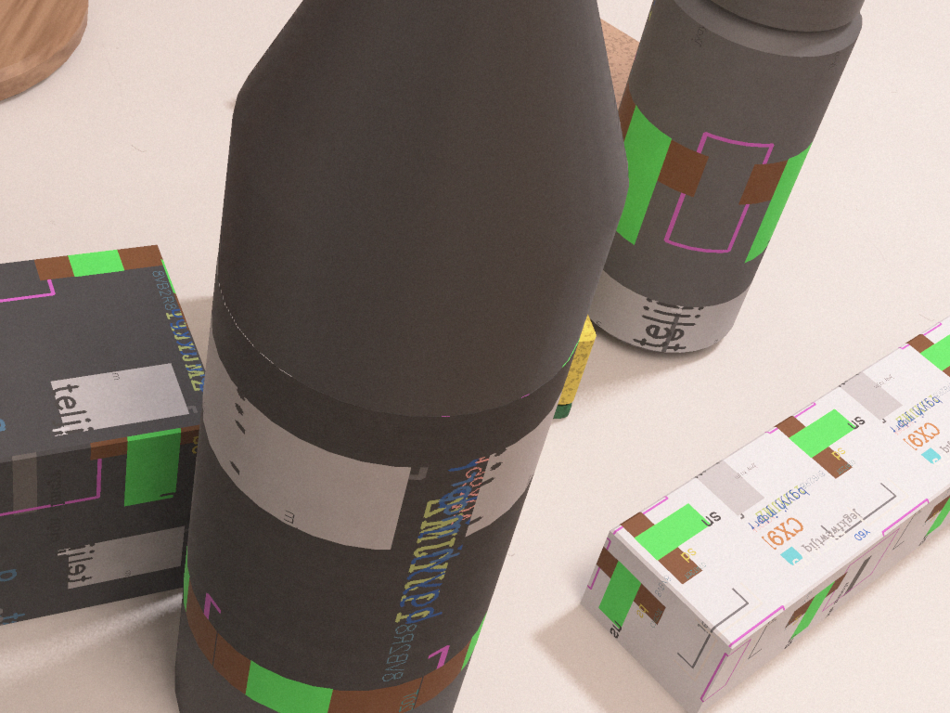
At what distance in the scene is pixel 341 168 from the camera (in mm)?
269

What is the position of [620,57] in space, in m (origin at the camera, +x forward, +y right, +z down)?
(0.601, 0.055, -0.114)

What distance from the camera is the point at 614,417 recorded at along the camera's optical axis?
0.52 metres

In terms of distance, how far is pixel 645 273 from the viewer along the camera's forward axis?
0.52 m

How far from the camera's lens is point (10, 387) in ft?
1.28

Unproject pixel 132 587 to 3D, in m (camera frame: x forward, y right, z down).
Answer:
(0.430, -0.094, 0.063)

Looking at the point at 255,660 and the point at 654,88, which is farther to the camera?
the point at 654,88

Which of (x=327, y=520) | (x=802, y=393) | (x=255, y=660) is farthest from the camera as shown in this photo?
(x=802, y=393)

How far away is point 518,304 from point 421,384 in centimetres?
2.4

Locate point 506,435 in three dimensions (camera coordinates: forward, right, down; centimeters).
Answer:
(31.3, 0.6, 1.6)

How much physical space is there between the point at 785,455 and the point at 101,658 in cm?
20.5

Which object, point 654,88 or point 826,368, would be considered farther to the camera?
point 826,368

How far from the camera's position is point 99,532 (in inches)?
16.05

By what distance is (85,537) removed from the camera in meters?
0.41

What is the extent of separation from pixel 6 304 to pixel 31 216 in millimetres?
131

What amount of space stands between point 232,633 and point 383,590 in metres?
0.05

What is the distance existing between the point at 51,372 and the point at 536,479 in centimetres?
16.3

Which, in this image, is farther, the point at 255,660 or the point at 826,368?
the point at 826,368

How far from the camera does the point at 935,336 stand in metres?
0.52

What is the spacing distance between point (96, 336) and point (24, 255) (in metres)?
0.13

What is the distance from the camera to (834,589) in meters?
0.46

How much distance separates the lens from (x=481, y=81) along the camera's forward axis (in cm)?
26.0

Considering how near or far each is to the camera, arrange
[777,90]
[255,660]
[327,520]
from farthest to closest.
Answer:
1. [777,90]
2. [255,660]
3. [327,520]
